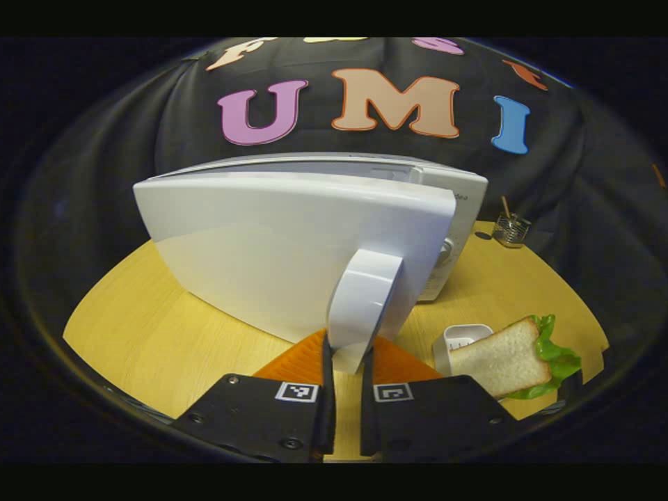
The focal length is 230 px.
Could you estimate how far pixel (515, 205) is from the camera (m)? I'd say 0.502 m.
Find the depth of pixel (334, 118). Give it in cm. Somewhere near 51.2 cm.
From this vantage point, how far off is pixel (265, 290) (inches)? Roughly 6.7 in.
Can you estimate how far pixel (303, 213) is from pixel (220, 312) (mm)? ~278 mm
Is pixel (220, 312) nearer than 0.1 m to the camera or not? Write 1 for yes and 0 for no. 0
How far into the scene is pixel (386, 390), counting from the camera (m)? That's 0.071 m.
